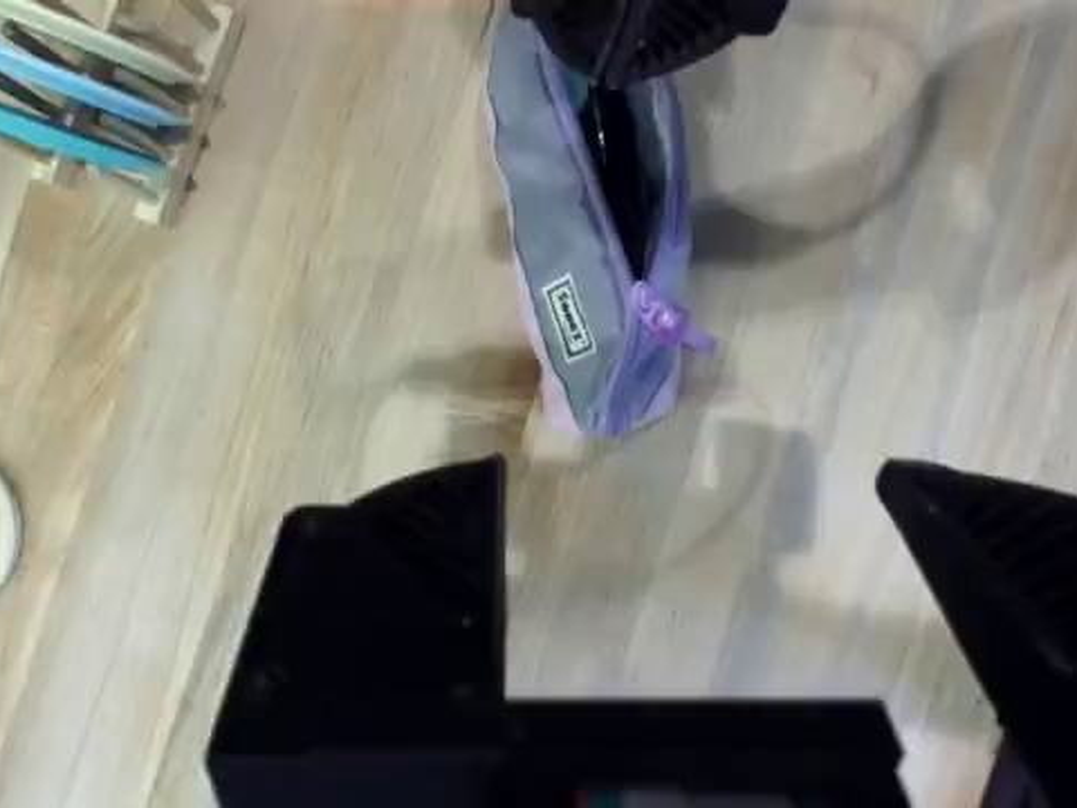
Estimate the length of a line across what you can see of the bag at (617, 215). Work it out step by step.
Physical size ≈ 8.6 cm
Edge pixels: (511, 229), (687, 207)
Size in the image = √((687 − 511)² + (229 − 207)²) = 177 px
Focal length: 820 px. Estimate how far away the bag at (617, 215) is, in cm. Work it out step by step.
Depth = focal length × physical size ÷ size in the image = 820 × 8.6 ÷ 177 = 39.8 cm
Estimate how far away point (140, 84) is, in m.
0.41
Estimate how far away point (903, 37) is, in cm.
43.7
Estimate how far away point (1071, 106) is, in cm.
43.0
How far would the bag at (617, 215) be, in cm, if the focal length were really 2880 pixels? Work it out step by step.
Depth = focal length × physical size ÷ size in the image = 2880 × 8.6 ÷ 177 = 139.9 cm
